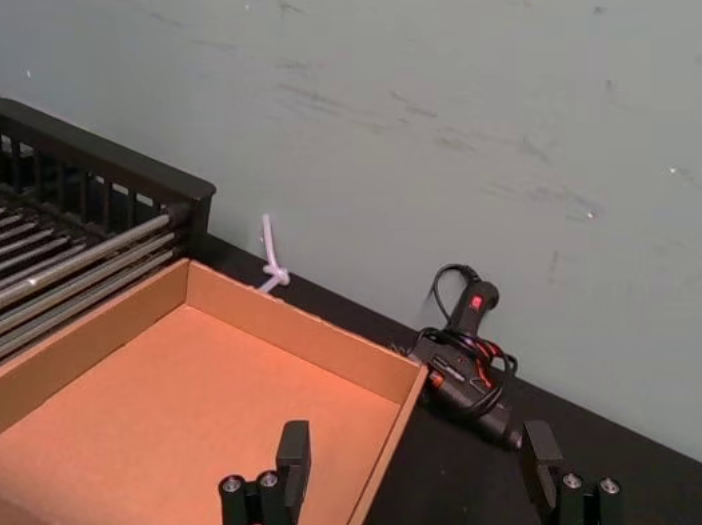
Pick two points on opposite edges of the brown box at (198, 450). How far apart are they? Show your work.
True span ~ 20.0 cm
Edge pixels: (7, 363), (361, 524)
Span in pixels = sqrt((361 - 7)**2 + (524 - 363)**2) = 389 px
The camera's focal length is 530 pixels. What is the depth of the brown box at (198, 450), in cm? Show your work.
Distance = focal length * true span / span in pixels = 530 * 20.0 / 389 = 27.2 cm
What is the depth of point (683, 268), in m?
0.388
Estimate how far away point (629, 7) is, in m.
0.336
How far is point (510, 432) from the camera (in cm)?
36.9
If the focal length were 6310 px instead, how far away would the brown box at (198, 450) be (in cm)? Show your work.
Distance = focal length * true span / span in pixels = 6310 * 20.0 / 389 = 324.4 cm
